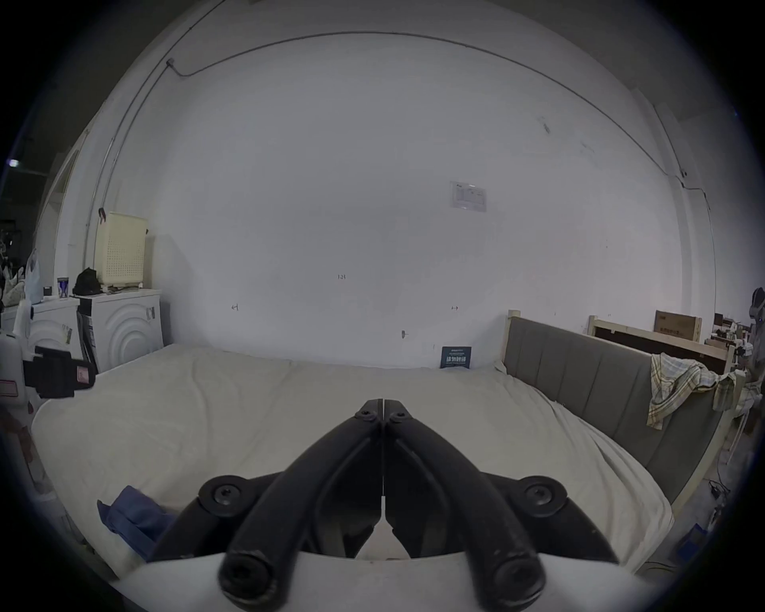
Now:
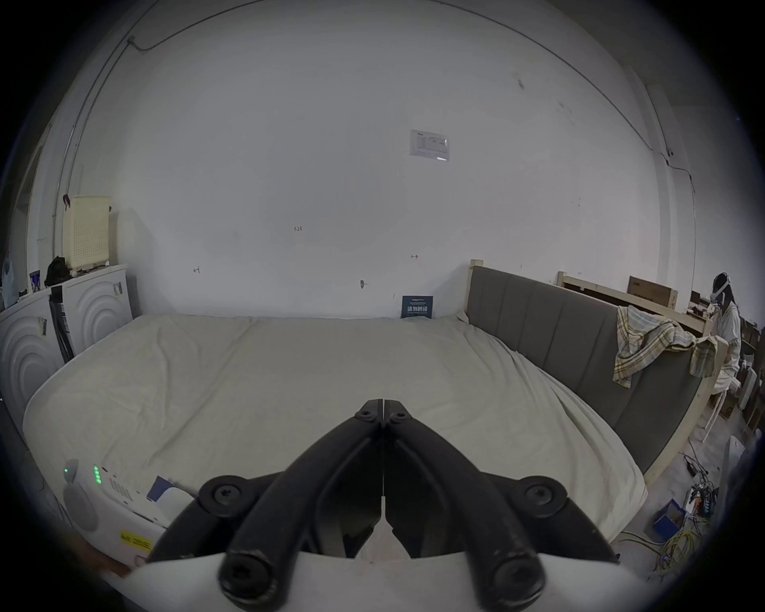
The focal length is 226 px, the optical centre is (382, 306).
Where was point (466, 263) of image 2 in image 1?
[504, 314]
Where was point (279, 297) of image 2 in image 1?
[319, 343]
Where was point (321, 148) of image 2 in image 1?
[366, 197]
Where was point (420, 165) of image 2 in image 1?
[461, 217]
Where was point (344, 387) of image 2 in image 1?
hidden
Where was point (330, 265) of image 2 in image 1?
[373, 314]
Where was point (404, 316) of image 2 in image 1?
[443, 366]
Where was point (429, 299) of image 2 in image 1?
[468, 349]
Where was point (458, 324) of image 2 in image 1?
[497, 375]
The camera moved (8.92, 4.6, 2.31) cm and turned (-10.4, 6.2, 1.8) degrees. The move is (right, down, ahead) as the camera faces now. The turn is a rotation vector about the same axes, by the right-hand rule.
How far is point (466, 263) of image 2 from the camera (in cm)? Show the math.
In image 1: (504, 314)
Lens distortion: too large to triangulate
Depth ≈ 123.5 cm
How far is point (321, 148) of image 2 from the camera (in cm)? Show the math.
In image 1: (366, 197)
Lens distortion: too large to triangulate
Depth ≈ 95.6 cm
